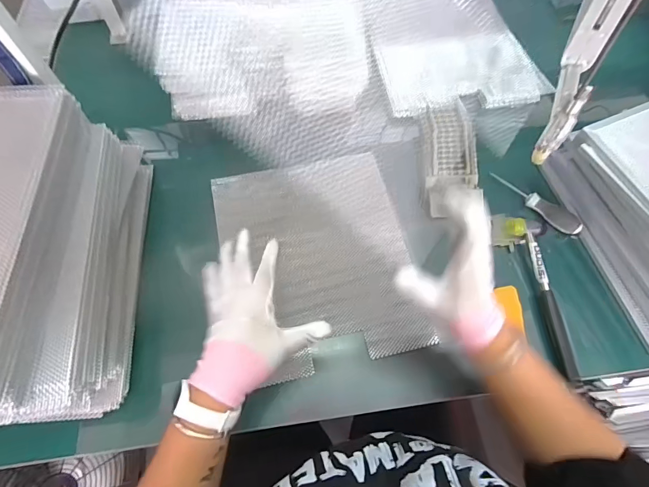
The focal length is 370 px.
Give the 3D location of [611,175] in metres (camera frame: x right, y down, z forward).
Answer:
(0.376, -0.090, 0.488)

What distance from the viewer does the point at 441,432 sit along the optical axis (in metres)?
0.673

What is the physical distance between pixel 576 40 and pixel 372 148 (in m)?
0.399

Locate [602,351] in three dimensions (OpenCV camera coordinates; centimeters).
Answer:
(45.5, 17.6, 60.9)

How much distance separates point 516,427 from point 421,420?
1.086ft

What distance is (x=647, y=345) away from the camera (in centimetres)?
51.3

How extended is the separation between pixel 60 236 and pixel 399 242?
1.419ft

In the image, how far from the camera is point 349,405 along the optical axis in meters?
0.545

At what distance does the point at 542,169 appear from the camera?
2.027ft

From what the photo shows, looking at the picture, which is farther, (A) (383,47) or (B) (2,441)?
(A) (383,47)

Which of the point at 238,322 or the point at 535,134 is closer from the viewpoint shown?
the point at 238,322

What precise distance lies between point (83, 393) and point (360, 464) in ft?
0.955

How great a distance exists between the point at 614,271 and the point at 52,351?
2.400 feet

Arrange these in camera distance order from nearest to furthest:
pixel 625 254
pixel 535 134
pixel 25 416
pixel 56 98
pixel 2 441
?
pixel 25 416 → pixel 56 98 → pixel 2 441 → pixel 625 254 → pixel 535 134

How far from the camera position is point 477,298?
0.363m

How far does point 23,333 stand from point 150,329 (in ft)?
0.846

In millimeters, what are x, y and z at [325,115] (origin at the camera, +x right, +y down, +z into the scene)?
(2, -220, 638)

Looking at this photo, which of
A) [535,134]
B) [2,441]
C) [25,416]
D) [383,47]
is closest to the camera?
[25,416]

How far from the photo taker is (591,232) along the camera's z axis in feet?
1.854

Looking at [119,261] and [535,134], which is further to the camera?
[535,134]

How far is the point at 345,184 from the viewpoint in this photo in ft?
2.025

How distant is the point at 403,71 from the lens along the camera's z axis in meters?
0.707

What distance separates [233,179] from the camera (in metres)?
0.589
